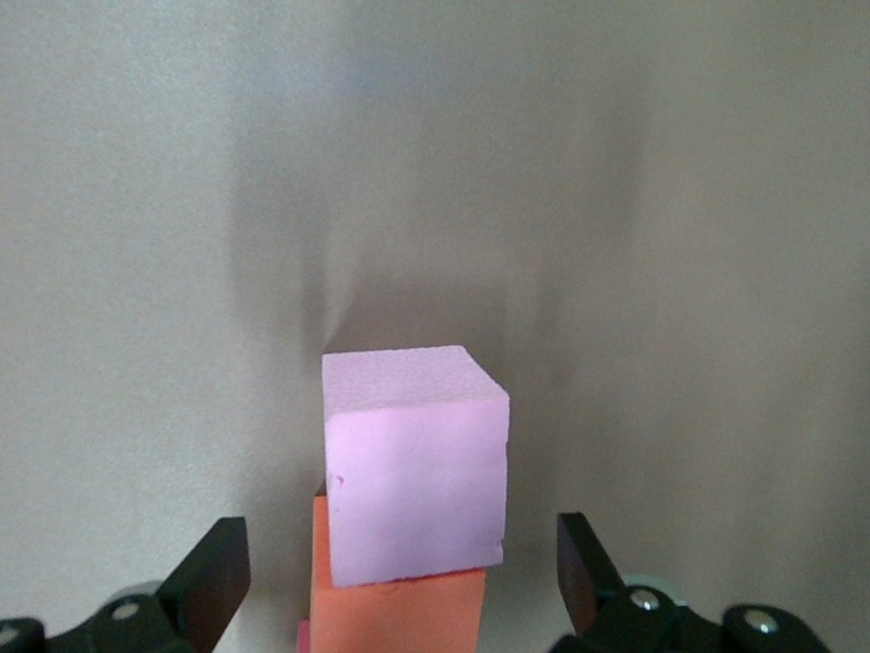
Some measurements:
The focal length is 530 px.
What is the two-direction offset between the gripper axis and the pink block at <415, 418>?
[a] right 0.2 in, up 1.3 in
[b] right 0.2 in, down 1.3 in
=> a
